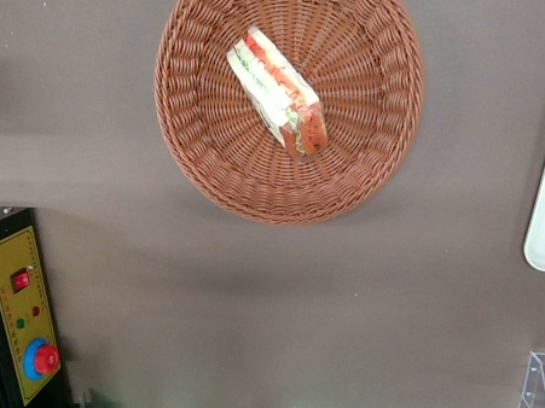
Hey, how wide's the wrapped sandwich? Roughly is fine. 56 mm
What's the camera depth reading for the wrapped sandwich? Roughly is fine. 452 mm
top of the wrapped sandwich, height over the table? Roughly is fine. 132 mm
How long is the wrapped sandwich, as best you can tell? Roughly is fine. 146 mm
